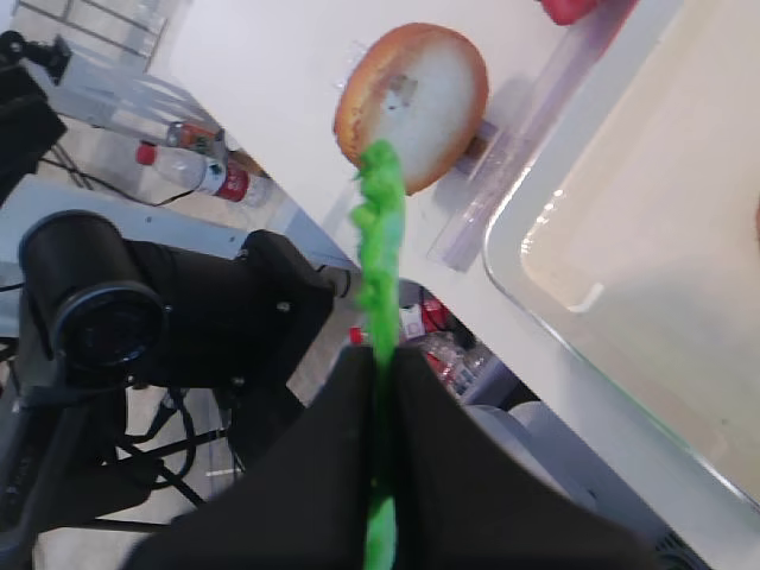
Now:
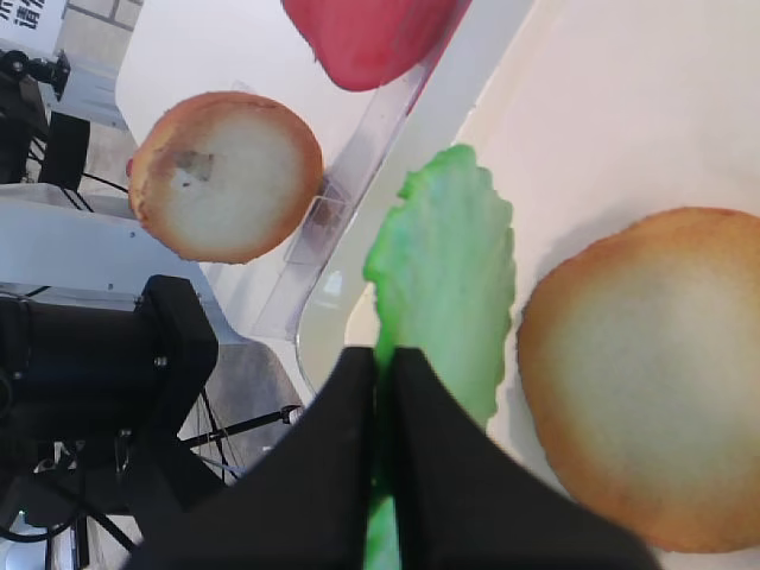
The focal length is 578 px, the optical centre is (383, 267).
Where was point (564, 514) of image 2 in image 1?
on the gripper
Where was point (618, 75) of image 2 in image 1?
out of view
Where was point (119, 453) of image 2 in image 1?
[230, 404]
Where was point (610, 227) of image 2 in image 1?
out of view
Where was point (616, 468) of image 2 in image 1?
out of view
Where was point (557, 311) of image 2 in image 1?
out of view
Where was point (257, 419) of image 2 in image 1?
hidden
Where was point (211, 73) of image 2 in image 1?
[313, 36]
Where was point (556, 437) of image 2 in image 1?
out of view
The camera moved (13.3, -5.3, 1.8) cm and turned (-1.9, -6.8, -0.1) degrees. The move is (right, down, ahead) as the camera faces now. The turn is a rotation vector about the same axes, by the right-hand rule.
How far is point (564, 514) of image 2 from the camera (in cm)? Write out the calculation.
In image 1: it moves with the camera, so can't triangulate
Depth ≈ 6.2 cm
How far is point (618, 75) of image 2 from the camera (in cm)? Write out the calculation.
In image 1: out of view, so can't triangulate
Depth ≈ 21.2 cm
